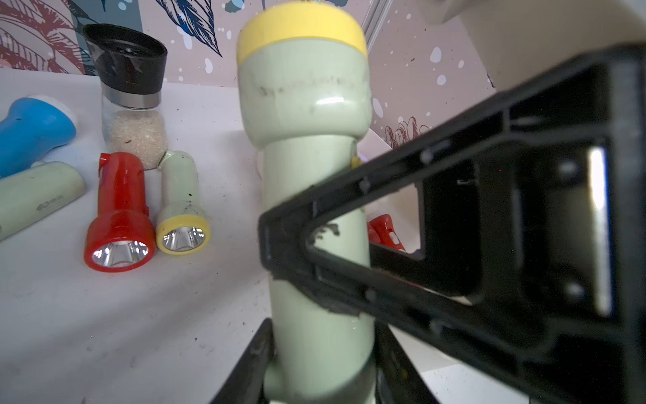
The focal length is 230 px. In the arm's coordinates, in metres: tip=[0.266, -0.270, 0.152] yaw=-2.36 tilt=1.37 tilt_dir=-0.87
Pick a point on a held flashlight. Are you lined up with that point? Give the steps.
Held flashlight: at (314, 175)
Spot straight below the gripper: (252, 403)
Offset right in the image ≈ -0.026 m (as if seen from straight overhead; perspective puts the point's pixel right of the landing spot)
Offset up in the image ≈ 0.011 m
Image right, in the arm's axes = (cos(yaw), sin(yaw)) = (cos(-2.36), sin(-2.36)) = (-0.710, -0.704)
Image up, in the arm's axes = (-sin(yaw), cos(yaw)) = (0.704, -0.710)
Move = offset right * image right + offset up * image up = -0.026 * (-0.710, -0.704) + 0.011 * (0.704, -0.710) = (0.026, 0.010) m
Goal = tip + move = (0.266, -0.270) + (0.026, 0.010) = (0.292, -0.260) m
Length of the move = sqrt(0.026^2 + 0.010^2) = 0.028 m
Lined up (within 0.02 m)? 0.028 >= 0.02, so no
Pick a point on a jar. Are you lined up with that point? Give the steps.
Jar: at (132, 104)
Spot straight below the gripper: (252, 403)
Offset right in the image ≈ -0.187 m
Offset up in the image ≈ 0.194 m
Image right, in the arm's axes = (cos(yaw), sin(yaw)) = (cos(-2.36), sin(-2.36)) = (-0.710, -0.704)
Image up, in the arm's axes = (-sin(yaw), cos(yaw)) = (0.704, -0.710)
Move = offset right * image right + offset up * image up = -0.187 * (-0.710, -0.704) + 0.194 * (0.704, -0.710) = (0.269, -0.006) m
Goal = tip + move = (0.266, -0.270) + (0.269, -0.006) = (0.535, -0.276) m
Length of the move = sqrt(0.269^2 + (-0.006)^2) = 0.269 m
Lined up (within 0.02 m)? 0.269 >= 0.02, so no
